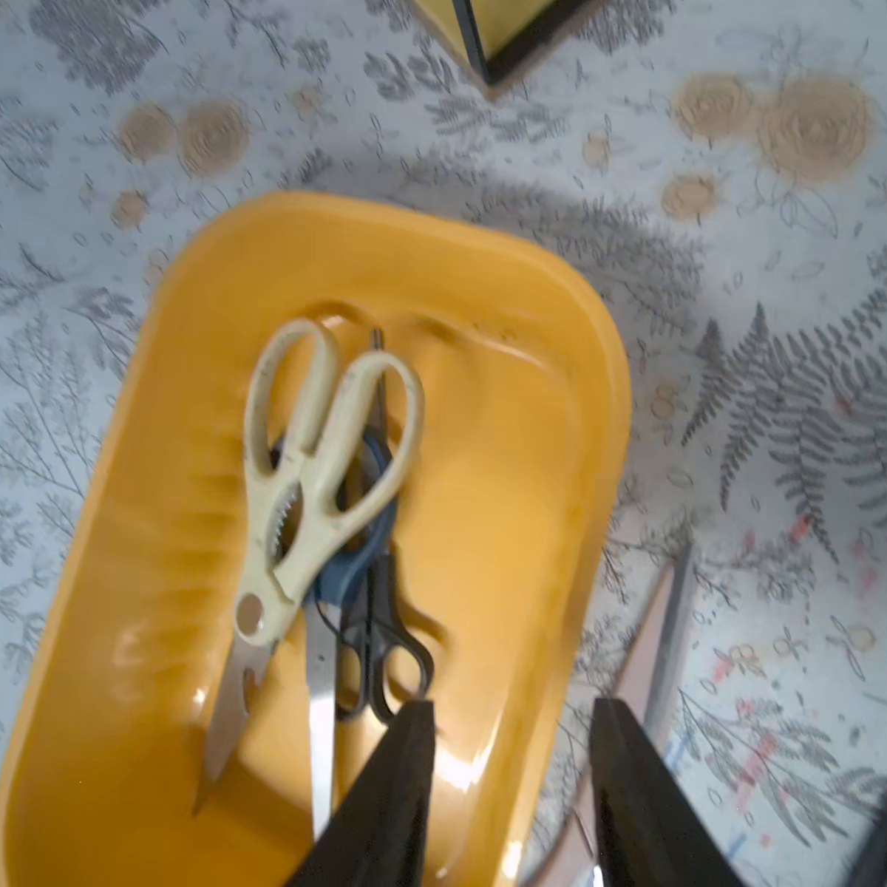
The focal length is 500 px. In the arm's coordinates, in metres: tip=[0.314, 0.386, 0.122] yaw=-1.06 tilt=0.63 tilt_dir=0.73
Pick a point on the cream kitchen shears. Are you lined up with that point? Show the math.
Cream kitchen shears: pixel (300, 491)
Going straight down, the gripper lands at: (536, 668)
Error right in the image ~ -0.101 m
Error up in the image ~ 0.047 m
Image right, in the arm's axes = (cos(yaw), sin(yaw)) = (cos(-1.06), sin(-1.06)) = (0.489, -0.872)
Image up, in the arm's axes = (-sin(yaw), cos(yaw)) = (0.872, 0.489)
Move = error right * image right + error up * image up = -0.101 * (0.489, -0.872) + 0.047 * (0.872, 0.489) = (-0.008, 0.111) m
Goal = tip + move = (0.314, 0.386) + (-0.008, 0.111) = (0.306, 0.497) m
Length of the move = sqrt((-0.008)**2 + 0.111**2) = 0.111 m
Lined up (within 0.02 m)? 0.111 >= 0.02, so no
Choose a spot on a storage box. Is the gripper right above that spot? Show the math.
Storage box: pixel (388, 219)
Going straight down, the gripper lands at: (536, 668)
Error right in the image ~ -0.047 m
Error up in the image ~ 0.124 m
Image right, in the arm's axes = (cos(yaw), sin(yaw)) = (cos(-1.06), sin(-1.06)) = (0.489, -0.872)
Image up, in the arm's axes = (-sin(yaw), cos(yaw)) = (0.872, 0.489)
Move = error right * image right + error up * image up = -0.047 * (0.489, -0.872) + 0.124 * (0.872, 0.489) = (0.085, 0.102) m
Goal = tip + move = (0.314, 0.386) + (0.085, 0.102) = (0.399, 0.488) m
Length of the move = sqrt(0.085**2 + 0.102**2) = 0.133 m
Lined up (within 0.02 m)? 0.133 >= 0.02, so no
